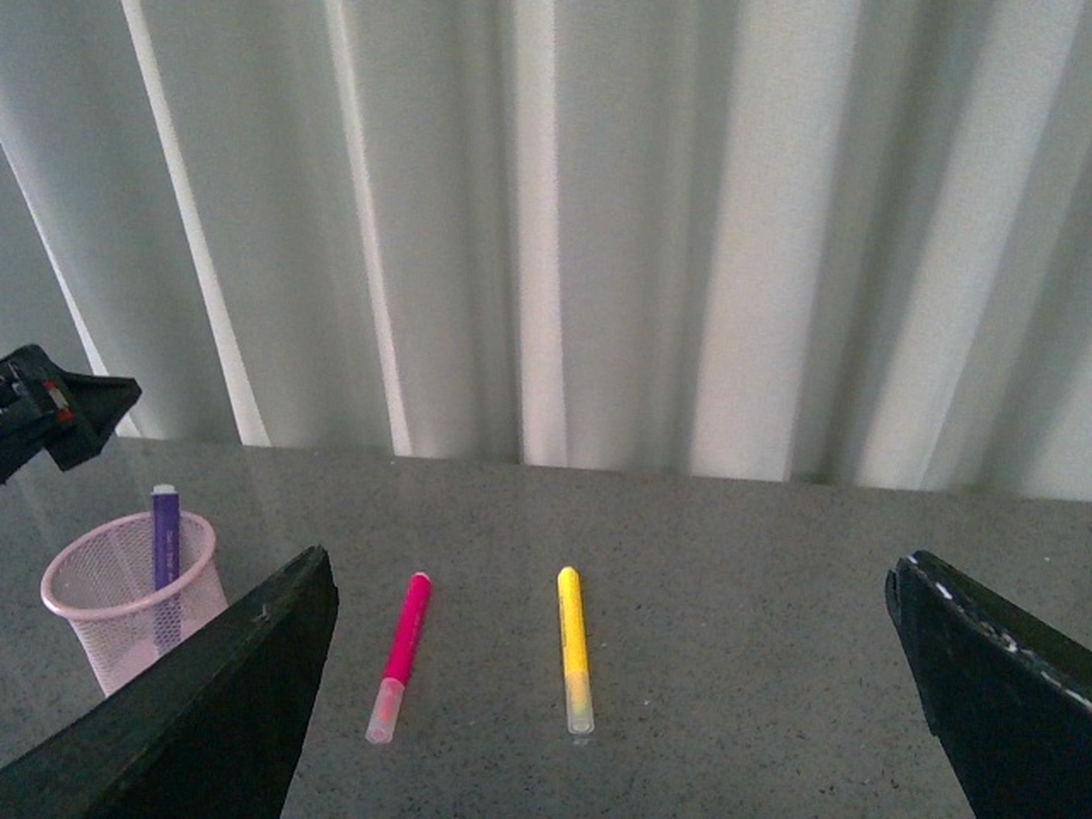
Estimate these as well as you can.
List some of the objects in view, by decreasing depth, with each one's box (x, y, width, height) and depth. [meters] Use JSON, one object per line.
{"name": "white curtain", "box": [0, 0, 1092, 498], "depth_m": 0.550}
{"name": "yellow marker", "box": [558, 566, 36, 169], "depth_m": 0.460}
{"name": "pink marker", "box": [365, 572, 67, 172], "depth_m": 0.431}
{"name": "white mesh basket", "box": [41, 512, 186, 184], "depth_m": 0.410}
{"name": "purple marker", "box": [152, 485, 29, 172], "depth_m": 0.404}

